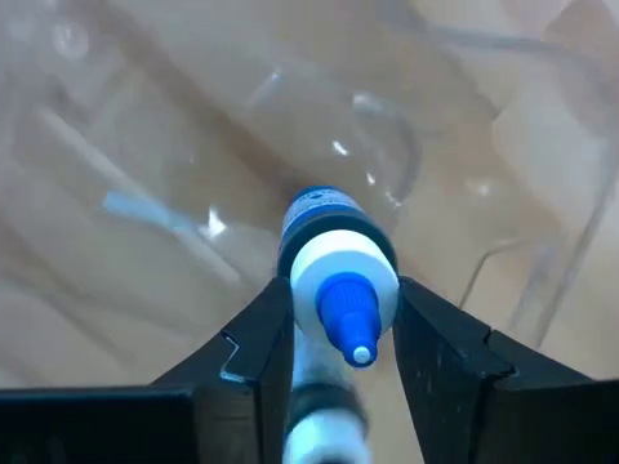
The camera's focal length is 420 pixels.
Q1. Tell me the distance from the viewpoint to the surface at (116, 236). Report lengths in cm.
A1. 20.7 centimetres

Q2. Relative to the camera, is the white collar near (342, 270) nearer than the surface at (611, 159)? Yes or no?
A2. yes

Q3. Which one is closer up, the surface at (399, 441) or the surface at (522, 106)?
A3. the surface at (522, 106)

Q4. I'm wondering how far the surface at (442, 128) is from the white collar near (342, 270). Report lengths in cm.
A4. 14.6 centimetres

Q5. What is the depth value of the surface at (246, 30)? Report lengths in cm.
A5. 19.3 centimetres

